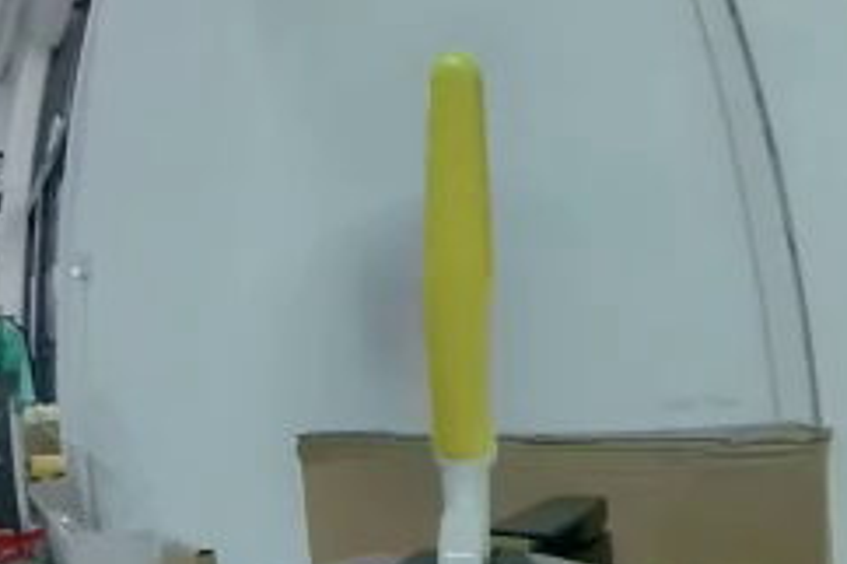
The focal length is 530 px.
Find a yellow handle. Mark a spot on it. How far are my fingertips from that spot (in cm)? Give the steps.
Where the fingertips would meet: at (445, 545), depth ≈ 10.7 cm
Yellow handle: at (460, 246), depth ≈ 10.6 cm
Ahead = object depth - fingertip depth = 10.6 - 10.7 = -0.1 cm
Right of the fingertips ≈ 0.3 cm
Down from the fingertips ≈ -6.3 cm
Total distance = √(ahead² + right² + down²) = √((-0.1)² + 0.3² + (-6.3)²) = 6.3 cm
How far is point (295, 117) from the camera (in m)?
0.770
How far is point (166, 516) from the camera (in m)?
1.023
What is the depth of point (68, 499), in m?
1.513
